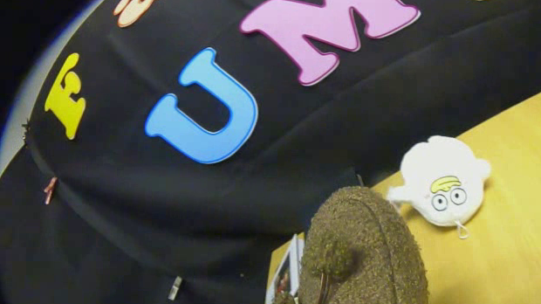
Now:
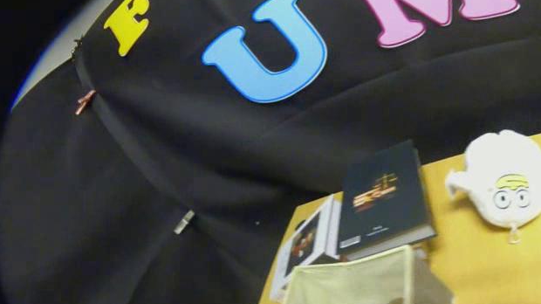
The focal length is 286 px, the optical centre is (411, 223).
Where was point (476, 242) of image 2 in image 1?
[431, 245]
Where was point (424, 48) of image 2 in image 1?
[342, 77]
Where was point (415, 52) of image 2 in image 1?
[336, 83]
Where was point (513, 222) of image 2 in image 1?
[456, 219]
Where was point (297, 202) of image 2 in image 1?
[270, 248]
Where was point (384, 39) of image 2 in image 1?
[304, 78]
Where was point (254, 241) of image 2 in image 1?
[242, 292]
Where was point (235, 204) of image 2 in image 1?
[216, 260]
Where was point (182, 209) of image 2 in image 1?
[170, 276]
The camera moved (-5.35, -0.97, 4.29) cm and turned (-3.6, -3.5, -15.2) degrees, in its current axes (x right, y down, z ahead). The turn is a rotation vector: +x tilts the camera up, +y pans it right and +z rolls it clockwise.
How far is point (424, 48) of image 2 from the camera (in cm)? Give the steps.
In image 1: (342, 77)
Lens distortion: too large to triangulate
Depth by eye ~ 54.9 cm
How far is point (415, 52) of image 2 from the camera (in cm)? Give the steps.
In image 1: (336, 83)
Lens distortion: too large to triangulate
Depth by eye ~ 55.8 cm
